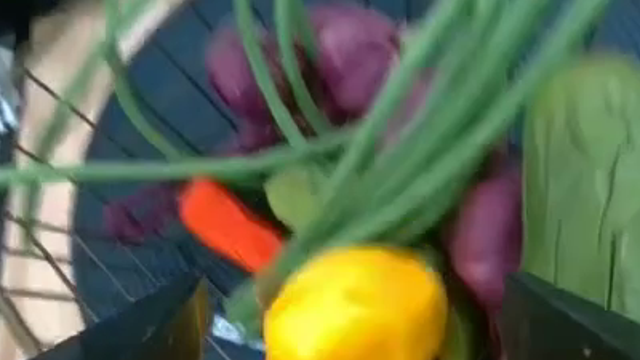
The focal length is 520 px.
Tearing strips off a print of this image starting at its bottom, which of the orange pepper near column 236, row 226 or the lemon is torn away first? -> The lemon.
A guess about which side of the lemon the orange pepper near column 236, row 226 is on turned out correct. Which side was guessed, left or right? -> Left.
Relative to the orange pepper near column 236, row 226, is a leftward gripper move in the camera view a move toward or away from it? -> Toward.
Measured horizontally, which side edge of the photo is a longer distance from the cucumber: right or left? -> Left.
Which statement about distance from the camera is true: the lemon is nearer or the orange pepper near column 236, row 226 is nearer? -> The lemon is nearer.
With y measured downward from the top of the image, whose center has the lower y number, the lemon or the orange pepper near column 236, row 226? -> The orange pepper.
